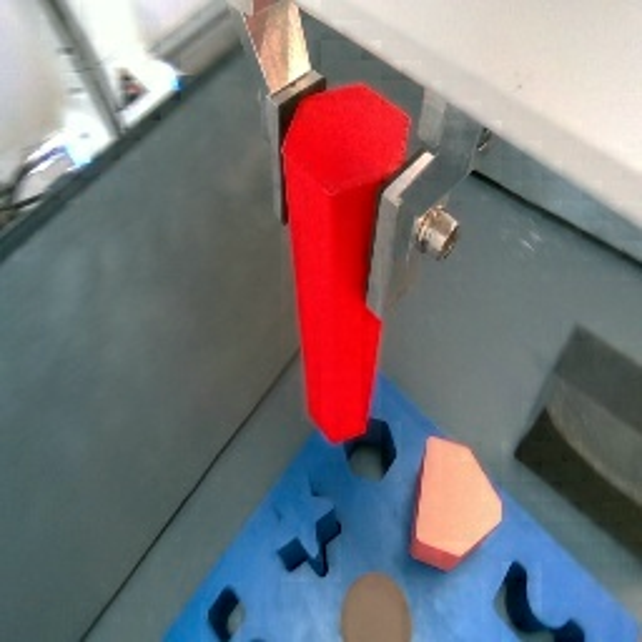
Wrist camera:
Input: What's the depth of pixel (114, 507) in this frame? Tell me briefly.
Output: The camera is separated from pixel (114, 507) by 0.326 meters.
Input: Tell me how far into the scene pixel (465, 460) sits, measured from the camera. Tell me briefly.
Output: Seen from the camera, pixel (465, 460) lies at a depth of 0.254 meters.
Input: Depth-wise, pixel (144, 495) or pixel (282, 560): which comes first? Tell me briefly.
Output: Measured from the camera, the closer of pixel (144, 495) and pixel (282, 560) is pixel (282, 560).
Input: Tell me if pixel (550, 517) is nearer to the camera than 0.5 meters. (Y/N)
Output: Y.
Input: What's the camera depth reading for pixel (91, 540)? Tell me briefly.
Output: From the lens, pixel (91, 540) is about 0.319 meters away.
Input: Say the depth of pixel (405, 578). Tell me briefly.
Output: Along the camera's viewing axis, pixel (405, 578) is 0.274 meters out.
